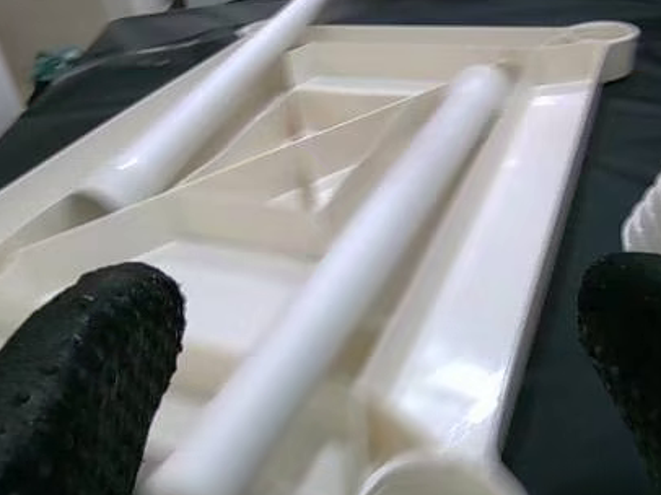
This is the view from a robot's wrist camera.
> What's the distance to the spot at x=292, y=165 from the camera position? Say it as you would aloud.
four hundred thirty-one millimetres
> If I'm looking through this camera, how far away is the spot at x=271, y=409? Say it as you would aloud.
two hundred twenty-three millimetres
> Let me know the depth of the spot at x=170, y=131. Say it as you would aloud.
four hundred sixty-seven millimetres
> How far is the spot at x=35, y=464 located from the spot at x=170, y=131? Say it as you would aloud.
four hundred twenty-seven millimetres
